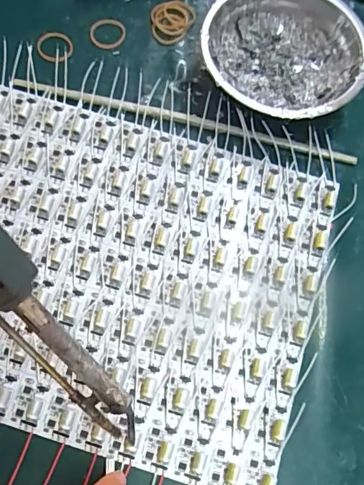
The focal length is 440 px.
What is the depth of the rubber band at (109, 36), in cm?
37.4
